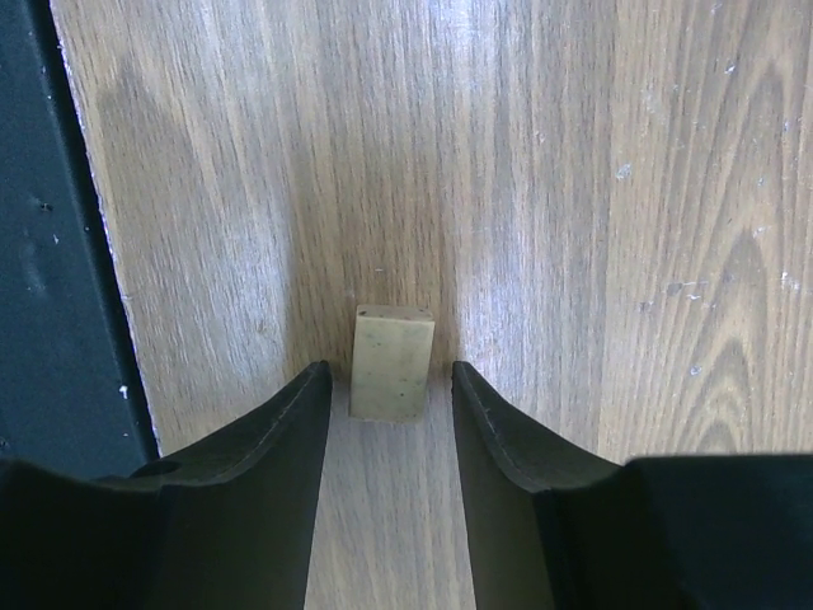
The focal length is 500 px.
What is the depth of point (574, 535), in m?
0.048
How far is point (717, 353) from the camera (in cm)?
16.1
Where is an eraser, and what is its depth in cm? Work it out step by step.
Position in the image: (391, 362)
Endpoints: (385, 421), (396, 307)
Apparent span = sqrt((396 - 385)^2 + (421 - 307)^2) = 115 px
Physical span: about 3.3 cm
Depth = focal length * physical span / apparent span = 500 * 3.3 / 115 = 14.3 cm
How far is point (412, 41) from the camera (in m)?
0.126
